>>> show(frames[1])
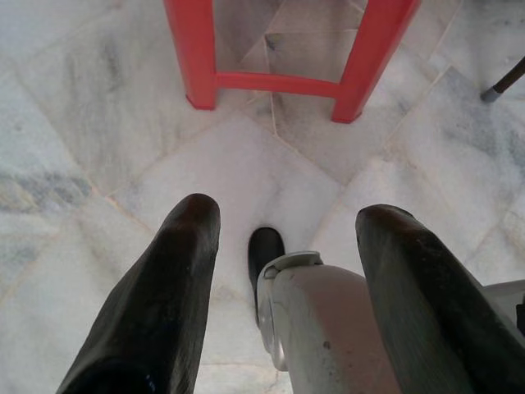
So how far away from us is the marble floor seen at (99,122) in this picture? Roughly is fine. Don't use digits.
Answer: Six hundred fifty millimetres.
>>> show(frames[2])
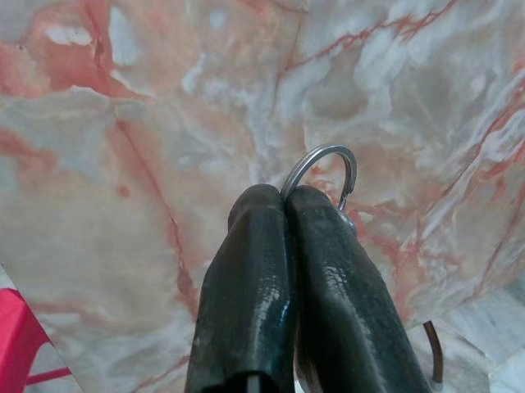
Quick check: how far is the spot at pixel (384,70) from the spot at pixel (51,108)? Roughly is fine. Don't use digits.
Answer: Two hundred eighty millimetres.
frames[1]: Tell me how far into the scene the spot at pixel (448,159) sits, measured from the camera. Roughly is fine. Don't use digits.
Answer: Six hundred seventy millimetres.
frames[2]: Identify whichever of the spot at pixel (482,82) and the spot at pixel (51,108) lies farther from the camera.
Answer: The spot at pixel (482,82).
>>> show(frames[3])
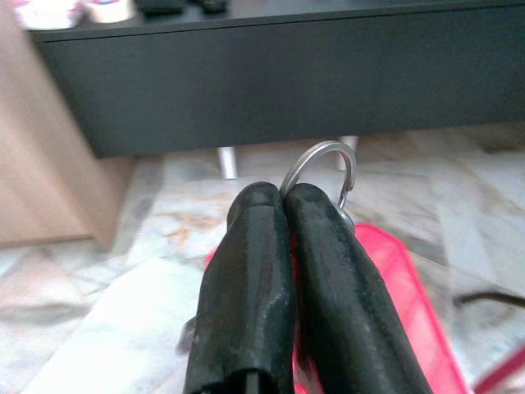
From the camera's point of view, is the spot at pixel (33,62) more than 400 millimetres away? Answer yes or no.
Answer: Yes.
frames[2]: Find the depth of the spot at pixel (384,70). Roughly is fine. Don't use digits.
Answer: Three hundred eleven millimetres.
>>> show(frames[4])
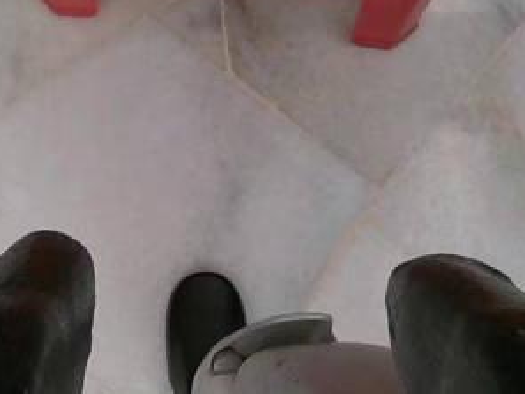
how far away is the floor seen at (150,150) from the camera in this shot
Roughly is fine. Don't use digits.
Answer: Six hundred forty millimetres.
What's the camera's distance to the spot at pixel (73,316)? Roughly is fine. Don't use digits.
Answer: Eighty-four millimetres.
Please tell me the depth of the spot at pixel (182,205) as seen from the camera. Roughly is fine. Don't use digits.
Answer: Six hundred forty millimetres.
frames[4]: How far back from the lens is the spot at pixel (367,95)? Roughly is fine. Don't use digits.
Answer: Six hundred seventy-three millimetres.
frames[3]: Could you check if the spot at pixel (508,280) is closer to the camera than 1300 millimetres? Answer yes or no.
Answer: Yes.
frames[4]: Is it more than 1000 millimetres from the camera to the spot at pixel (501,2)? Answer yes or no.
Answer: No.
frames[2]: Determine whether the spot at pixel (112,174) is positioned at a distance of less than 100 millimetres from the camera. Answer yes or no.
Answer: No.
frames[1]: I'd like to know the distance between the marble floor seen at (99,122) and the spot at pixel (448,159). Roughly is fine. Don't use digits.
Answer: Seven hundred two millimetres.
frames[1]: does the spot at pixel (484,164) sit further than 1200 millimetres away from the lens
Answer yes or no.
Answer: No.
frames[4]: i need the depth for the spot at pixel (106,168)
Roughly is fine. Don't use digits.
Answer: Six hundred thirty-three millimetres.
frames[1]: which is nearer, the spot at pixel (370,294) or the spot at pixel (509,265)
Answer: The spot at pixel (370,294).
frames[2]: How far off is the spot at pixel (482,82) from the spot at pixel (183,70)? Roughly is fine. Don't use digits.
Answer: Three hundred thirty-eight millimetres.
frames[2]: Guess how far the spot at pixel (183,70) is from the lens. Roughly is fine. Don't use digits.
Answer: Two hundred forty-two millimetres.
